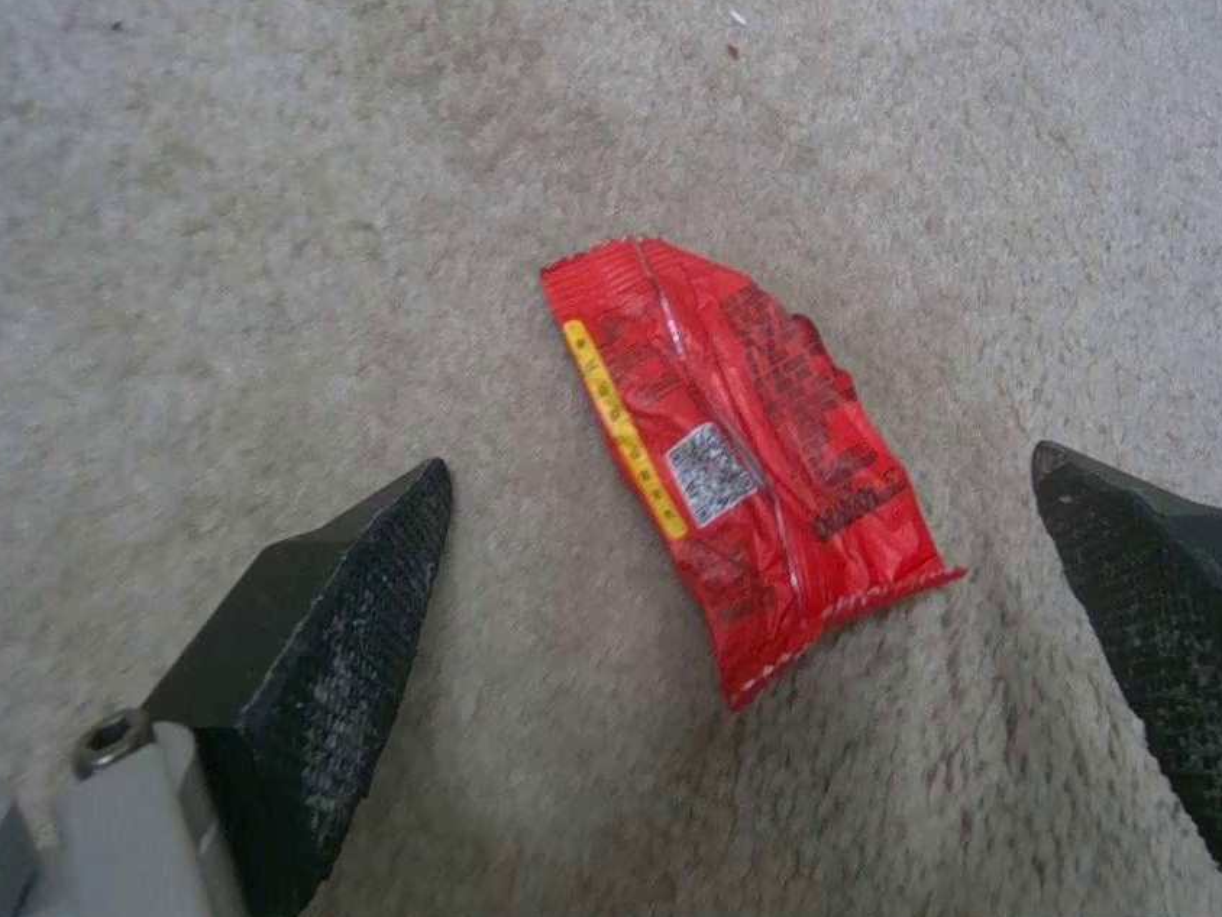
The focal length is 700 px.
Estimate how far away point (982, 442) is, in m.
0.167
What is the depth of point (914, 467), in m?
0.159
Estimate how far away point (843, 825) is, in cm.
13.3
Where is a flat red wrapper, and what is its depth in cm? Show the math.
Pixel: (742, 465)
Opposite edges: (637, 492), (841, 372)
Apparent span = √((841 - 637)² + (492 - 372)²) = 237 px
True span ≈ 5.1 cm
Depth = focal length × true span / apparent span = 700 × 5.1 / 237 = 15.1 cm
